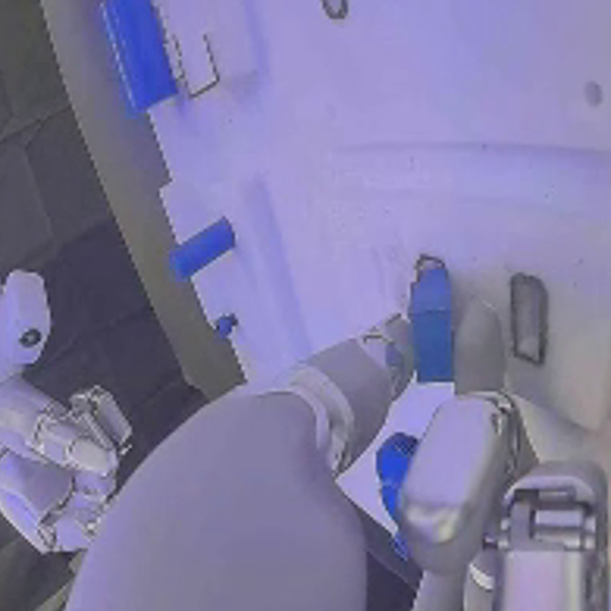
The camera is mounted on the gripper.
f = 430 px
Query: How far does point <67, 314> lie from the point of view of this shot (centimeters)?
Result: Looks like 102.6 centimeters.
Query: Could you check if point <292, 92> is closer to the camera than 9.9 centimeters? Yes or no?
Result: no
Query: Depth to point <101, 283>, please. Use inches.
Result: It's 42.8 inches away.
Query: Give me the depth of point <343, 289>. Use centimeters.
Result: Roughly 20.3 centimeters.
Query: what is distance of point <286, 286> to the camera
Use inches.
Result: I'd estimate 9.8 inches.
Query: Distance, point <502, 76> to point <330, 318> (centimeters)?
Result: About 14.8 centimeters, straight-line.
